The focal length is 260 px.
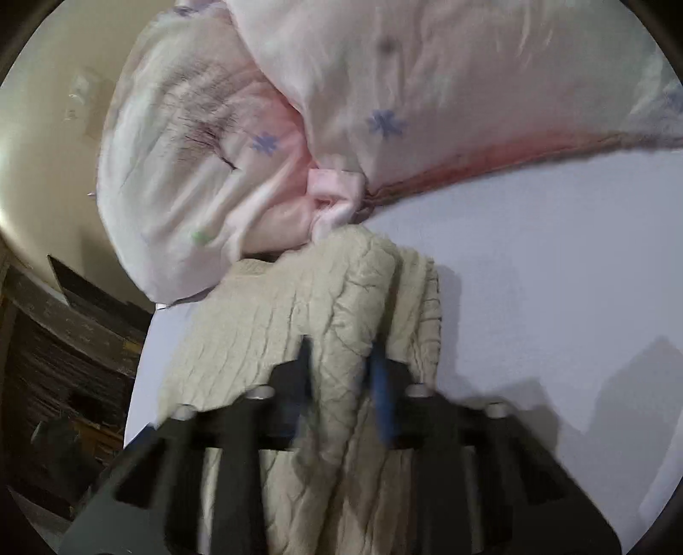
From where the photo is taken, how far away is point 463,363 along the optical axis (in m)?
0.115

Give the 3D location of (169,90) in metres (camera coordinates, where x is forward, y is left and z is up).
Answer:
(0.160, 0.162, 0.182)

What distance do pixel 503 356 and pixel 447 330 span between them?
0.112 ft

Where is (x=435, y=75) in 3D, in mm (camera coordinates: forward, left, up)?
(104, -52, 112)

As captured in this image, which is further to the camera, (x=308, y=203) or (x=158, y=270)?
(x=158, y=270)

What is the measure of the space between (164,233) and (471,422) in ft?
1.133

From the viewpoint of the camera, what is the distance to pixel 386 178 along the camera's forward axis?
183mm

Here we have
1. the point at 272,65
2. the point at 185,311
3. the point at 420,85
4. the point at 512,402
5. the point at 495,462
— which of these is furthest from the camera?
the point at 185,311

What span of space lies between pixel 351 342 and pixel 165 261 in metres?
0.320

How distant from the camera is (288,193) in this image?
23.0 centimetres

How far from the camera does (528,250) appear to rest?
0.114 m

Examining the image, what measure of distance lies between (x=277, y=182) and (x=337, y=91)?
0.360 feet

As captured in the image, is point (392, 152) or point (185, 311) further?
point (185, 311)

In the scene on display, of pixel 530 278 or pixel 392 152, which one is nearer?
pixel 530 278

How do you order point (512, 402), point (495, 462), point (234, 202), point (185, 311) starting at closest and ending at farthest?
point (495, 462)
point (512, 402)
point (234, 202)
point (185, 311)

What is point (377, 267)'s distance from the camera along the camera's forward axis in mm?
119

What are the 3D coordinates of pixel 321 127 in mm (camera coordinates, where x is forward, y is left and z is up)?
(163, 13, 109)

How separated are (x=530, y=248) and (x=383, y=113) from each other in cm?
11.6

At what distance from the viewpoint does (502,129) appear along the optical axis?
12.0 cm

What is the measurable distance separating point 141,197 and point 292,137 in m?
0.202

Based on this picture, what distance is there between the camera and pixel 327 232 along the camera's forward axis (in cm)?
22.0

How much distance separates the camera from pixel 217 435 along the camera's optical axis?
0.066m

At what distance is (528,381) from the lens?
90 millimetres
